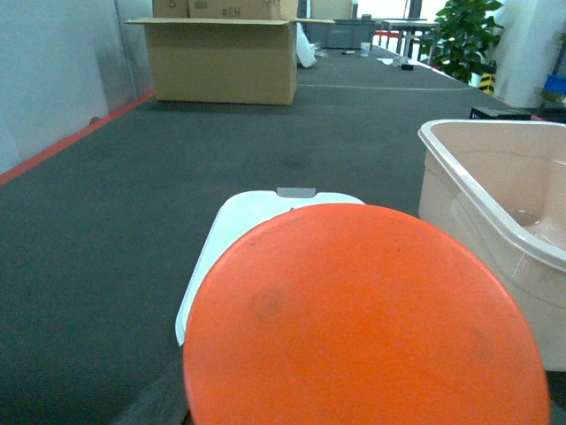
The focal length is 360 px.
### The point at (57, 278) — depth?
about 43.8 cm

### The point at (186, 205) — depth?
about 60.0 cm

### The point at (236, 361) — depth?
about 7.1 cm

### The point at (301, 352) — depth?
about 7.1 cm

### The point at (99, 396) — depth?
about 31.4 cm

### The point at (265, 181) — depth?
about 69.2 cm

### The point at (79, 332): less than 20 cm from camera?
no

